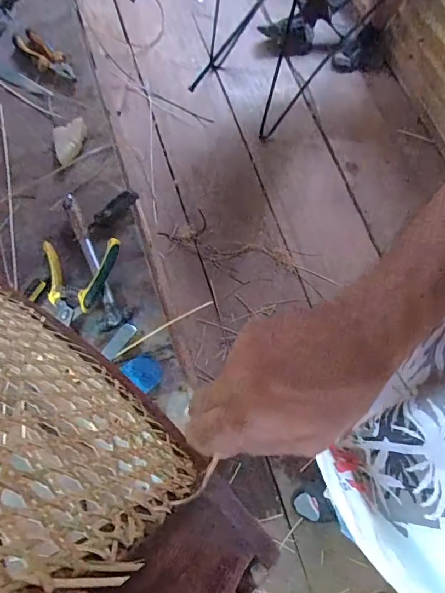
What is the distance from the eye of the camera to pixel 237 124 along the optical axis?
1.643 meters

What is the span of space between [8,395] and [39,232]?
0.534m

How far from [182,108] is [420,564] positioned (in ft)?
5.580

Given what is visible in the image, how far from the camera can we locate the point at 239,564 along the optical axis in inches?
10.06

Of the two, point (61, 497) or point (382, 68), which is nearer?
point (61, 497)

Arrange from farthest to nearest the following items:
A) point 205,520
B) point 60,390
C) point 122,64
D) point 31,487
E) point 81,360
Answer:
point 122,64 > point 81,360 > point 60,390 > point 205,520 > point 31,487

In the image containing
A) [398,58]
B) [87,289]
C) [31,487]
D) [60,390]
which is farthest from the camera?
[398,58]

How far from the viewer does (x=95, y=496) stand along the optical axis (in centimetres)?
21.9

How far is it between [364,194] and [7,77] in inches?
45.17

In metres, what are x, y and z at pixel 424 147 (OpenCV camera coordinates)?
(0.728, -0.531, 1.518)

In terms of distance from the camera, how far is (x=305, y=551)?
1128 millimetres

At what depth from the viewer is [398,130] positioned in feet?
5.119

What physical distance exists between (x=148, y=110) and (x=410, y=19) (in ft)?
3.176

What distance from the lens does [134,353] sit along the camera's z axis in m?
0.646

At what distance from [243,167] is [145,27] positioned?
30.42 inches

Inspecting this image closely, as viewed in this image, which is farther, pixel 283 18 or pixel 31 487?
pixel 283 18

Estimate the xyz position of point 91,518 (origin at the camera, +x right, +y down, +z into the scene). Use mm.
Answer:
(-66, 111, 203)

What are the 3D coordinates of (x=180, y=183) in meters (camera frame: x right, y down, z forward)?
(-0.152, -0.405, 1.576)

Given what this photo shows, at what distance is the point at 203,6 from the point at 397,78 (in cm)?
91.6

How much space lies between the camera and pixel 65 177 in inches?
29.84

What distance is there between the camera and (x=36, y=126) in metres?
0.814

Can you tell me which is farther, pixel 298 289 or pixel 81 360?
pixel 298 289

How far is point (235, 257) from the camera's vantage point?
145.6cm
